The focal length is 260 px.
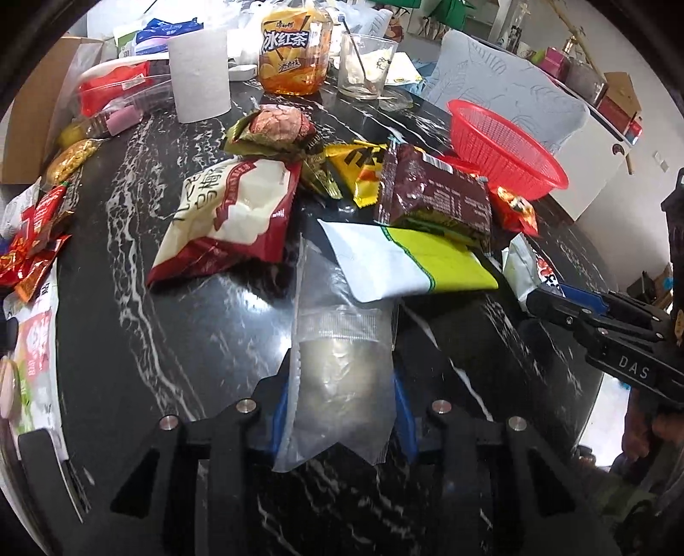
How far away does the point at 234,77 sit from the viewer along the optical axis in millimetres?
337

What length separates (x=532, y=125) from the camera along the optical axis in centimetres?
41.0

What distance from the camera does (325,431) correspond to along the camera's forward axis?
78 mm

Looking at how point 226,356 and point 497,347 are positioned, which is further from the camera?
point 497,347

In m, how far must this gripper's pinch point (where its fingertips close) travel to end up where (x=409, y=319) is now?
0.05

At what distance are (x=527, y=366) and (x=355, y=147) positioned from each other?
0.20 metres

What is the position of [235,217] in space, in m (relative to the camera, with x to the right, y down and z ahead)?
(-0.055, -0.037, 0.125)

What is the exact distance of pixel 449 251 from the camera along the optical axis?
0.516 ft

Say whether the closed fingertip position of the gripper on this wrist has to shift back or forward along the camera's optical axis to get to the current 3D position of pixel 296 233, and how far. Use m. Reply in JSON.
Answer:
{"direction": "forward", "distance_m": 0.040}

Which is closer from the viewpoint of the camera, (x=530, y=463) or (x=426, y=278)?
(x=530, y=463)

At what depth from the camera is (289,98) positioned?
30.0 cm

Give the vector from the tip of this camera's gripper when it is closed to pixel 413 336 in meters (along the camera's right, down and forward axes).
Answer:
(0.041, -0.008, 0.014)

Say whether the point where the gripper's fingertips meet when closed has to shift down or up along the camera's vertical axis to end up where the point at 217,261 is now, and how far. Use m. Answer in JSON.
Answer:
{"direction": "up", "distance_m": 0.051}

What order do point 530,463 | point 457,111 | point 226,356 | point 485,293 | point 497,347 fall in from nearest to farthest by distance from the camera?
1. point 530,463
2. point 226,356
3. point 497,347
4. point 485,293
5. point 457,111

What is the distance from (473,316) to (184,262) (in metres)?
0.18

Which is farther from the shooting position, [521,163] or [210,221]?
[521,163]

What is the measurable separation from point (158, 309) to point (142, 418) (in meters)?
0.07

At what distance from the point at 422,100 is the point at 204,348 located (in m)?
0.53

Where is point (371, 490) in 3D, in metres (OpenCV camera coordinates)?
(0.015, 0.097, 0.099)

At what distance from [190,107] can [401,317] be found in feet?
1.11

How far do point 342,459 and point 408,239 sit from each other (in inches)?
4.76

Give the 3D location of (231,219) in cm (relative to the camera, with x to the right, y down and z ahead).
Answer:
(-5.7, -3.7, 12.5)

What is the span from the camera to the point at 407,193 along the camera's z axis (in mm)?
147

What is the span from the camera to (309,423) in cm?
7.8

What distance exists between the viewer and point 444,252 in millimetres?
154

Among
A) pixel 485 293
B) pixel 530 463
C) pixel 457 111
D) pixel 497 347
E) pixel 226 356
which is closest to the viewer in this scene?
pixel 530 463

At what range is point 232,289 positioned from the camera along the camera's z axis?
0.469 ft
